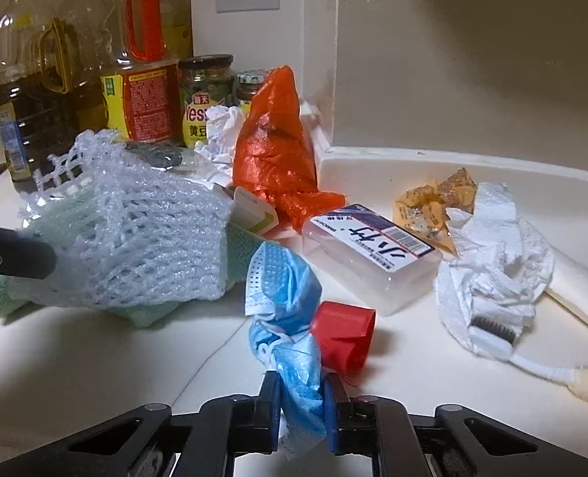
- Which one is less deep in the scene, the spot at pixel <290, 75> or the spot at pixel <144, 60>?
= spot at pixel <290, 75>
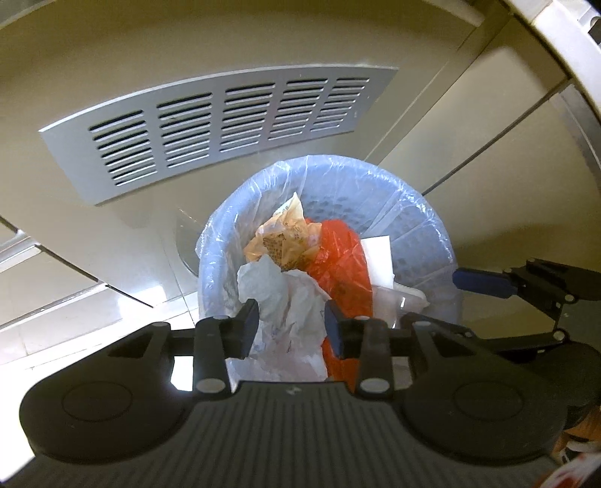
- Which one is less deep in the scene, the spot at pixel <183, 226> or the spot at pixel <354, 351>?
= spot at pixel <354, 351>
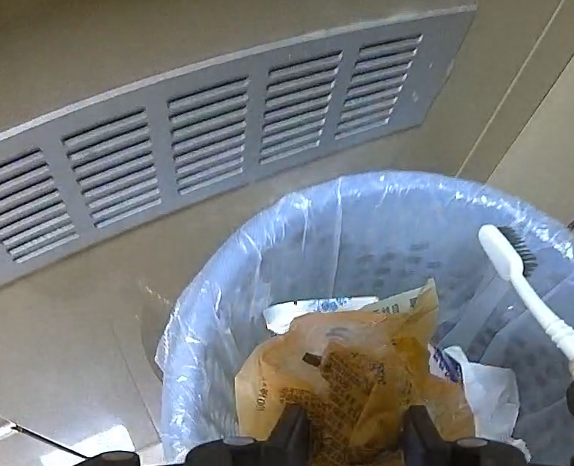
- Which one is less deep in the scene, the spot at pixel <366, 99> or the spot at pixel <337, 394>?
= spot at pixel <337, 394>
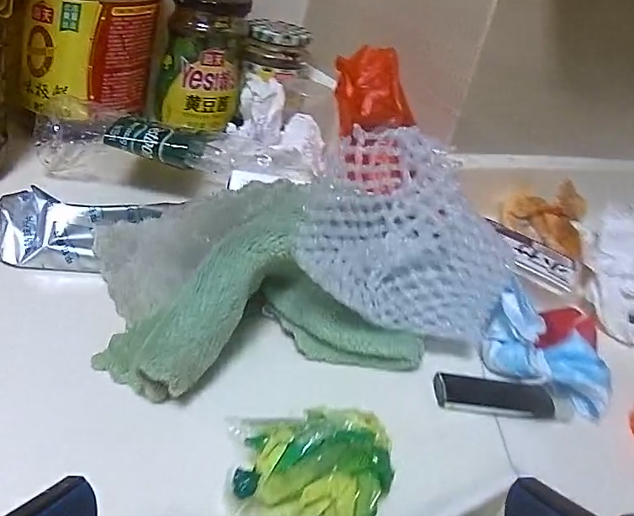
- Which one is less deep in the scene, the spot at pixel <443, 60> or the spot at pixel <538, 399>?
= spot at pixel <538, 399>
